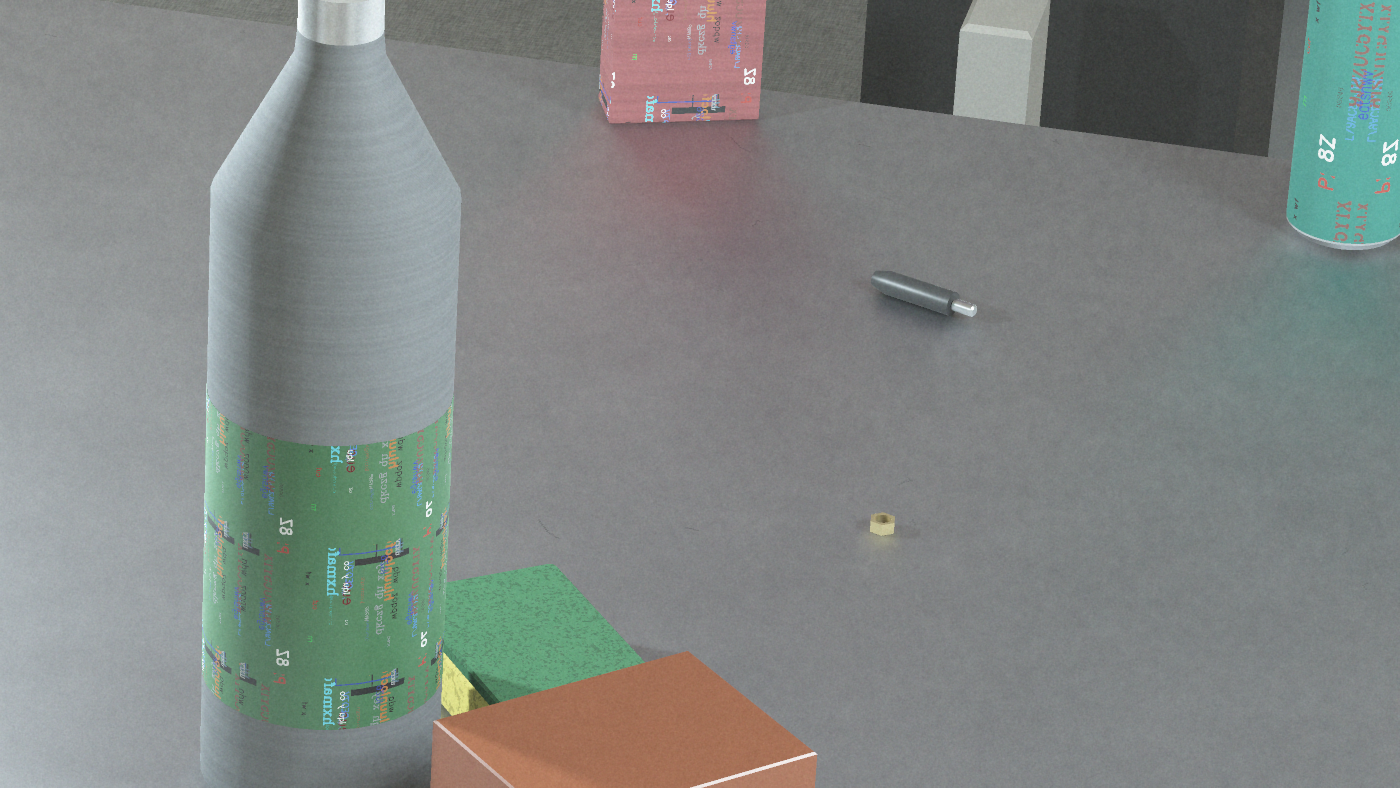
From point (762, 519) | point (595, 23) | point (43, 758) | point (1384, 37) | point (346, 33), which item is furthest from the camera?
point (595, 23)

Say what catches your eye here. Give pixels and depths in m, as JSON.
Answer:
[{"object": "bottle", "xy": [328, 424], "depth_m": 2.029}, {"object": "nut", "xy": [882, 524], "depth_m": 2.322}]

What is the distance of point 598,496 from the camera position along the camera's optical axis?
7.681ft

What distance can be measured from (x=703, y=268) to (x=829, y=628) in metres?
0.322

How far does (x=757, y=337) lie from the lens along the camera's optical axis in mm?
2478

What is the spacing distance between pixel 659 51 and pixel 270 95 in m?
0.655

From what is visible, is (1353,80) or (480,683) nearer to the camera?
(480,683)

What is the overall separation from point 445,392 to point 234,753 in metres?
0.159

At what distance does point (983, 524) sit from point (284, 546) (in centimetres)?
38.7

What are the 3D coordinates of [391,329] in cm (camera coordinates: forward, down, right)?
(201.8, -2.2, -10.7)

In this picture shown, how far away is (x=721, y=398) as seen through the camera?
7.956 ft

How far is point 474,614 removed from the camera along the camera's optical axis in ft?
7.180

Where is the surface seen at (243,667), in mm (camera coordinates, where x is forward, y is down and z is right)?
(2083, 98, -164)

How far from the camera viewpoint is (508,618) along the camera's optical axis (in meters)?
2.187

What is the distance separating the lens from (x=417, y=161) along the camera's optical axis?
6.605 feet

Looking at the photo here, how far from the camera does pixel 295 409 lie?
2.027m

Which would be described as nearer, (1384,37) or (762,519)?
(762,519)

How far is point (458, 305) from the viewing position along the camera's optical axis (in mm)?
2490
